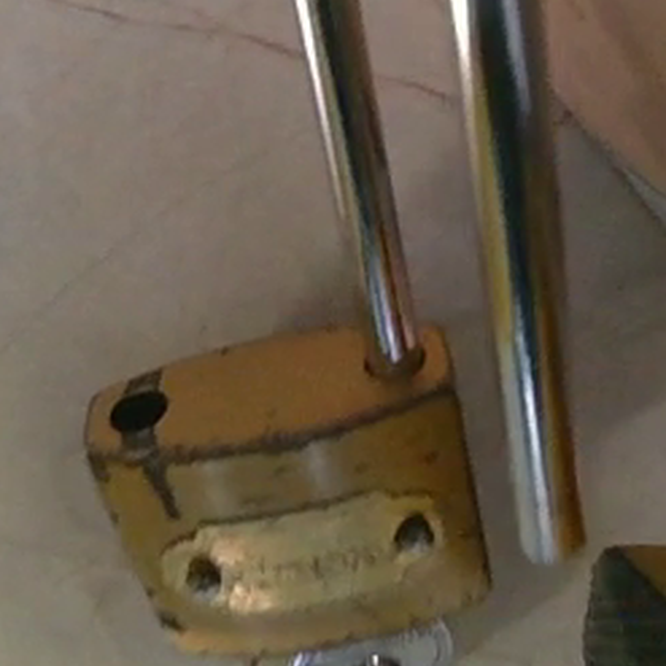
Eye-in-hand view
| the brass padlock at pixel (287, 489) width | 2.9 centimetres |
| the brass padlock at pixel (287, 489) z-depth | 8.1 centimetres |
